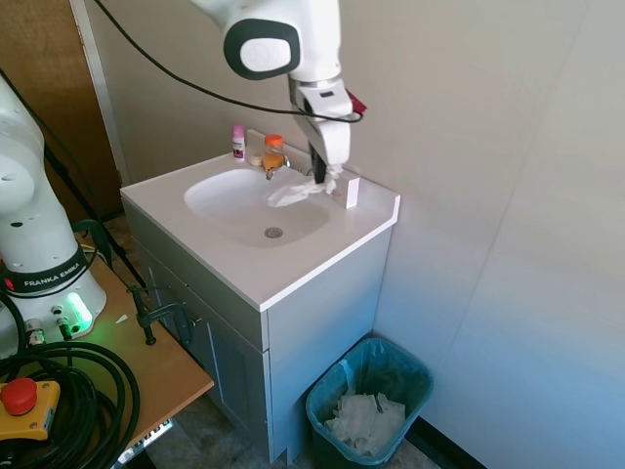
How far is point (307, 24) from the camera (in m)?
0.54
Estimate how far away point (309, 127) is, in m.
0.68
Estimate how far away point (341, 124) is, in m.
0.60
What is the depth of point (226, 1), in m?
0.60
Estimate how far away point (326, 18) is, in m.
0.54
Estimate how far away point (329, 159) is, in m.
0.62
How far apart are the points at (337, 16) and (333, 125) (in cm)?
15.1
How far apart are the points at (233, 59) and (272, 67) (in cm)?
5.6
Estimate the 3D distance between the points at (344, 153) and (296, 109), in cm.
17.3
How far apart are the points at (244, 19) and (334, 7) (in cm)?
12.7
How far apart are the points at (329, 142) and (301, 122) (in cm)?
14.2
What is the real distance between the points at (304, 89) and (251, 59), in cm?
9.5
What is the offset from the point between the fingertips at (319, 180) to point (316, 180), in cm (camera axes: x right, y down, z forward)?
-0.6, 0.2, -1.3
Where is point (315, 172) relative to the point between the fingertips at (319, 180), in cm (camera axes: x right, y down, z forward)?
-0.8, -1.1, -2.7
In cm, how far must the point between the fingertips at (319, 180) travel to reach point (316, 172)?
3.2
